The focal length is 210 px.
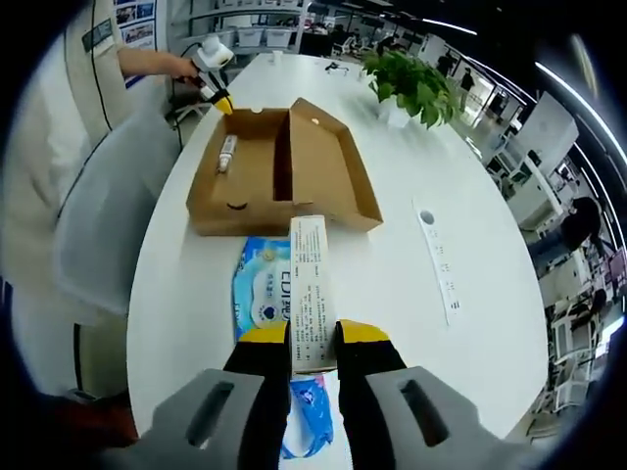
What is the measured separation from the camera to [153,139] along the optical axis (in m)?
0.34

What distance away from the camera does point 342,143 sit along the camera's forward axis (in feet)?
1.56

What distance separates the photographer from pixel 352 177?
1.375ft

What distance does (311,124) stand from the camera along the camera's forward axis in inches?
17.39

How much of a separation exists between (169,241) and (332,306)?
32.1cm

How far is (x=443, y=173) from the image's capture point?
56.1 centimetres

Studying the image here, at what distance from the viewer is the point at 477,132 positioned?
3498mm

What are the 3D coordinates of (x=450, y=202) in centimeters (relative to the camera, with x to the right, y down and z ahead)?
(38.2, -8.3, 48.6)

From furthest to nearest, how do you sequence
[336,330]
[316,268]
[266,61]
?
[266,61] > [316,268] > [336,330]

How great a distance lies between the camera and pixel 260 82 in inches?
28.55

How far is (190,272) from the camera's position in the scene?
0.28 metres

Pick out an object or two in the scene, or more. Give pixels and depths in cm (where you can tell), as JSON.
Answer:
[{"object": "open brown cardboard shoe box", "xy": [279, 166]}, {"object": "soft blue-and-white tissue pack", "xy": [263, 294], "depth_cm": 25.3}, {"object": "white desk", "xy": [431, 323], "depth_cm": 29.9}]

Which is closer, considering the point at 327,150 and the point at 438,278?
the point at 438,278

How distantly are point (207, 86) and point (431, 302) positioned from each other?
0.63 meters

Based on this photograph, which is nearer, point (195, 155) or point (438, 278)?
point (438, 278)

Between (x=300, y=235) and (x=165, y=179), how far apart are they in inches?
17.97

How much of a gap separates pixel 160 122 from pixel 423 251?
0.67m

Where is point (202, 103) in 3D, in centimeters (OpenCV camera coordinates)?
(-125.9, -144.4, 173.8)
